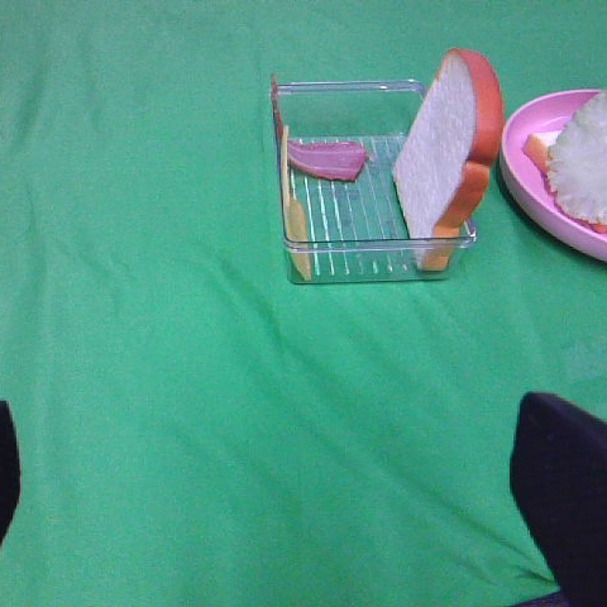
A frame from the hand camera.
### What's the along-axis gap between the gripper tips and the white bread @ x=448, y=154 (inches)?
approximately 13 inches

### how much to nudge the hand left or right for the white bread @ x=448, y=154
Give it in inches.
5 inches to the right

